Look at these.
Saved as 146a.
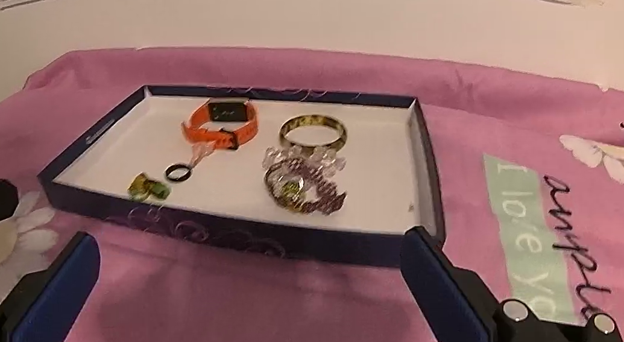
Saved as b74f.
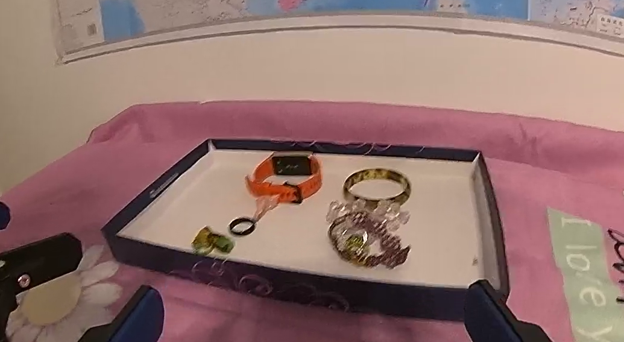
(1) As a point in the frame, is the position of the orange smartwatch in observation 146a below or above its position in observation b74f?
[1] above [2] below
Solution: 1
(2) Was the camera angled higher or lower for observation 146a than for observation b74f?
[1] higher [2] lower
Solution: 2
